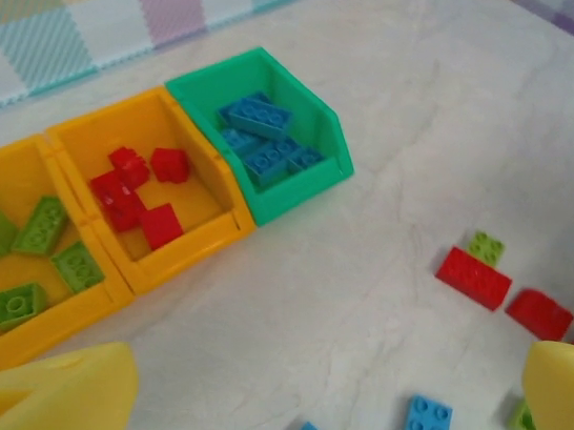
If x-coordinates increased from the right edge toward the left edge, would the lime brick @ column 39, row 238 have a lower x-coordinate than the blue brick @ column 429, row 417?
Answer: No
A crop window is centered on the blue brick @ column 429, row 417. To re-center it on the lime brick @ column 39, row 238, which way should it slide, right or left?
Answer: Left
